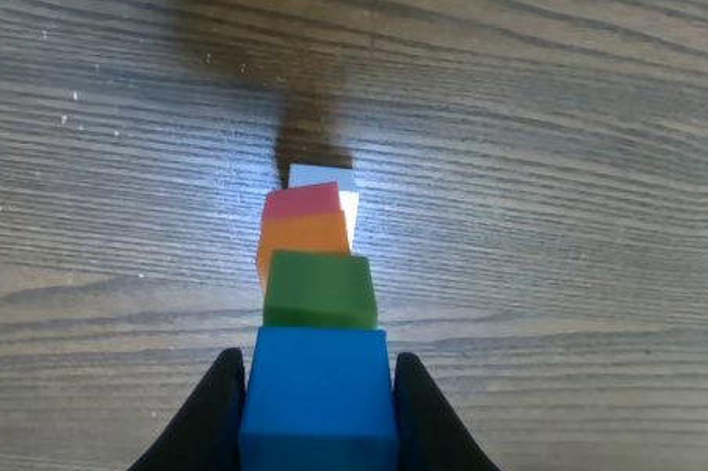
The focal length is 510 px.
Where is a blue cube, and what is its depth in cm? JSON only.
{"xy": [318, 426], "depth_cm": 7.9}
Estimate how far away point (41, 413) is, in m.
0.262
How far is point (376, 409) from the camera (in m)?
0.082
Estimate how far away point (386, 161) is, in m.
0.208
